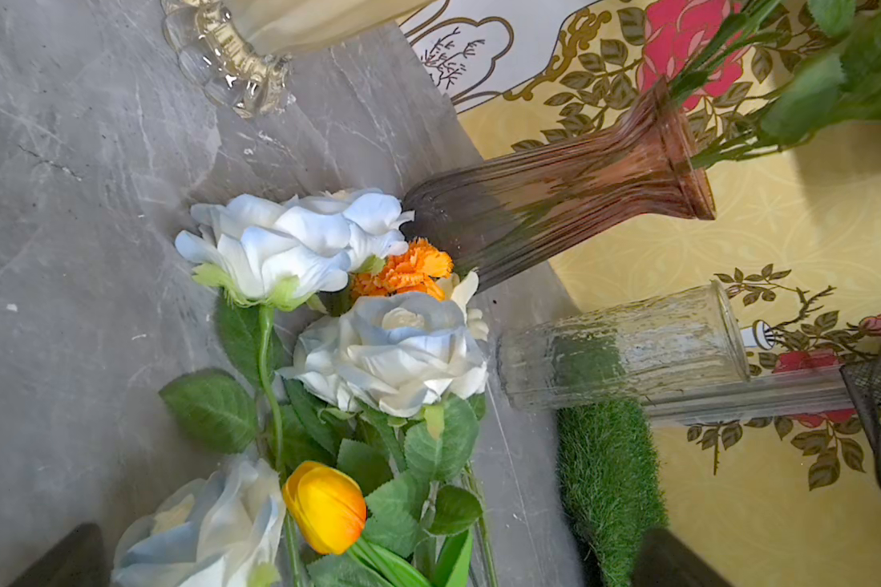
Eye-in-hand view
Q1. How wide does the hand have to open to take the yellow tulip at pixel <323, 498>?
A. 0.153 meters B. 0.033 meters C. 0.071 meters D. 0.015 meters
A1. B.

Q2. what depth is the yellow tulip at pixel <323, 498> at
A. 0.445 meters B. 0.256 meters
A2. B.

